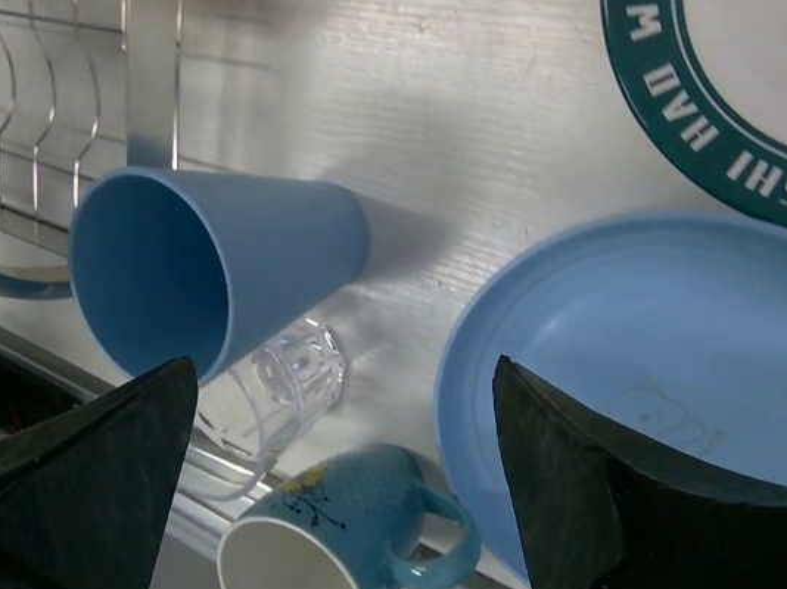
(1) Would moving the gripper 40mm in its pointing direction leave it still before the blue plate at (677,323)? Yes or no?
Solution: Yes.
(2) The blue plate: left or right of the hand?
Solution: right
